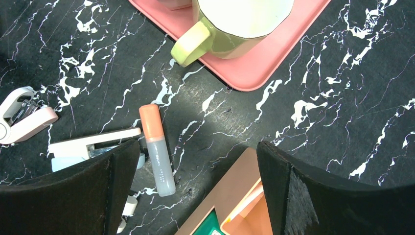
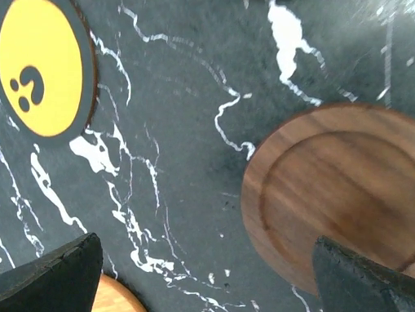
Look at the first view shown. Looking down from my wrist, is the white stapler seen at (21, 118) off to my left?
Yep.
